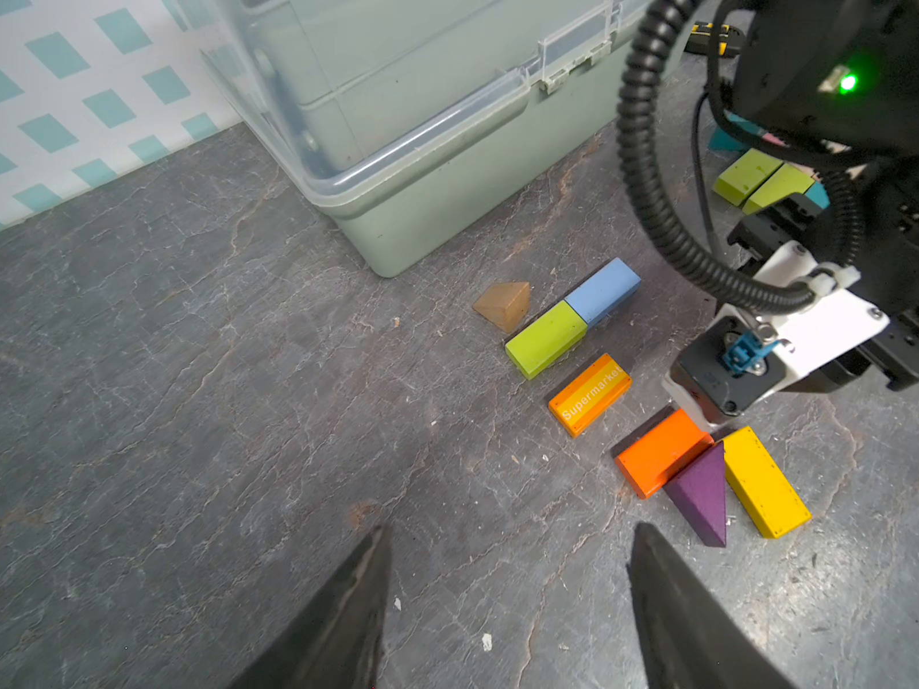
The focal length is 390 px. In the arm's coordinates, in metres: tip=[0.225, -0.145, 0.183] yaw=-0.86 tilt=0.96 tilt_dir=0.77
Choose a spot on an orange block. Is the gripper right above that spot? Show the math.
Orange block: pixel (673, 443)
Spot straight below the gripper: (528, 552)
Error right in the picture ≈ 0.100 m
Error up in the picture ≈ 0.061 m
Picture right, in the arm's axes = (cos(yaw), sin(yaw)) = (cos(-0.86), sin(-0.86)) = (0.652, -0.758)
Picture up, in the arm's axes = (-sin(yaw), cos(yaw)) = (0.758, 0.652)
Move = error right * picture right + error up * picture up = 0.100 * (0.652, -0.758) + 0.061 * (0.758, 0.652) = (0.111, -0.036) m
Goal = tip + move = (0.225, -0.145) + (0.111, -0.036) = (0.336, -0.181) m
Length of the move = sqrt(0.111^2 + (-0.036)^2) = 0.117 m
Lined up (within 0.02 m)? 0.117 >= 0.02, so no
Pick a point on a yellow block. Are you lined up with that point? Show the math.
Yellow block: pixel (761, 486)
Spot straight below the gripper: (528, 552)
Error right in the picture ≈ 0.150 m
Error up in the picture ≈ 0.035 m
Picture right, in the arm's axes = (cos(yaw), sin(yaw)) = (cos(-0.86), sin(-0.86)) = (0.652, -0.758)
Picture up, in the arm's axes = (-sin(yaw), cos(yaw)) = (0.758, 0.652)
Move = error right * picture right + error up * picture up = 0.150 * (0.652, -0.758) + 0.035 * (0.758, 0.652) = (0.124, -0.091) m
Goal = tip + move = (0.225, -0.145) + (0.124, -0.091) = (0.349, -0.236) m
Length of the move = sqrt(0.124^2 + (-0.091)^2) = 0.154 m
Lined up (within 0.02 m)? 0.154 >= 0.02, so no
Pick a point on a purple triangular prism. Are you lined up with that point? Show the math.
Purple triangular prism: pixel (696, 489)
Spot straight below the gripper: (528, 552)
Error right in the picture ≈ 0.103 m
Error up in the picture ≈ 0.031 m
Picture right, in the arm's axes = (cos(yaw), sin(yaw)) = (cos(-0.86), sin(-0.86)) = (0.652, -0.758)
Picture up, in the arm's axes = (-sin(yaw), cos(yaw)) = (0.758, 0.652)
Move = error right * picture right + error up * picture up = 0.103 * (0.652, -0.758) + 0.031 * (0.758, 0.652) = (0.091, -0.058) m
Goal = tip + move = (0.225, -0.145) + (0.091, -0.058) = (0.316, -0.203) m
Length of the move = sqrt(0.091^2 + (-0.058)^2) = 0.108 m
Lined up (within 0.02 m)? 0.108 >= 0.02, so no
